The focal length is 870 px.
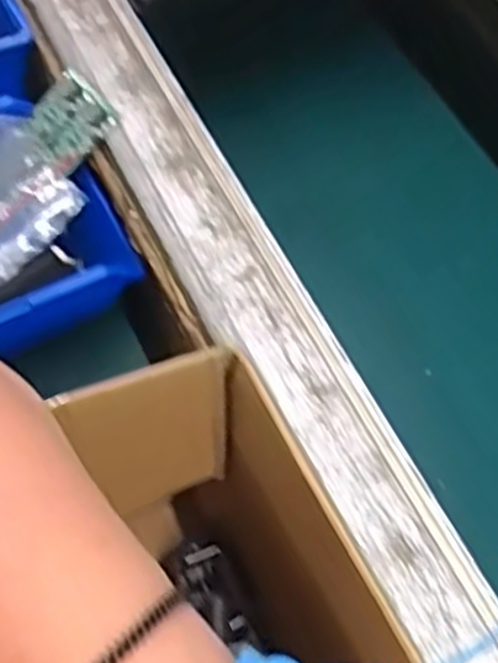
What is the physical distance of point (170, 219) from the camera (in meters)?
0.405

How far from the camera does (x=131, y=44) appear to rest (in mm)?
450

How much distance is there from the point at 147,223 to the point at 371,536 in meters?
0.177

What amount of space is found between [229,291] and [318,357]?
0.163ft

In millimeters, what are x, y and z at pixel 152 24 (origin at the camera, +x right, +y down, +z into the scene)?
(-56, -177, 493)

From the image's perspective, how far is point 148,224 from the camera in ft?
1.345

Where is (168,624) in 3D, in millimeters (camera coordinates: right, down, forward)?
(-20, 73, 219)

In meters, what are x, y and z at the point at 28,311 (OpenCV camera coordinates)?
(-0.097, -0.009, 0.381)

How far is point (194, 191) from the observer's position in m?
0.410

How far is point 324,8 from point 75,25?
0.153 meters

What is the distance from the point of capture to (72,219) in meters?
0.417

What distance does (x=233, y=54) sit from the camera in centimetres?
50.8

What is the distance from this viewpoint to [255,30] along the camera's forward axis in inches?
19.97

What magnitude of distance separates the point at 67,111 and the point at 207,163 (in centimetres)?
7.8

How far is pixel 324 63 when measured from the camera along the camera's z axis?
20.58 inches

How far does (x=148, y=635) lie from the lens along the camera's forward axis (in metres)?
0.214

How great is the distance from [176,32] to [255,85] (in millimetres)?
56
